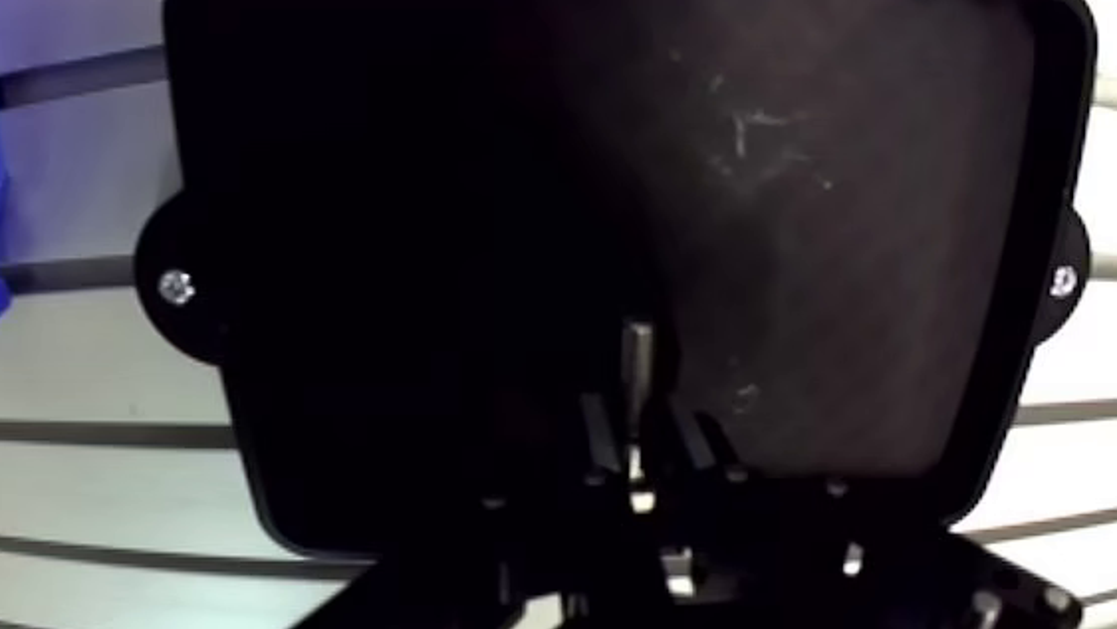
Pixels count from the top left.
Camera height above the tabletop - 0.16 m
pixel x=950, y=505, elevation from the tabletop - 0.02 m
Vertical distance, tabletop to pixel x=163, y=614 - 0.00 m
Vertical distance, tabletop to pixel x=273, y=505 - 0.02 m
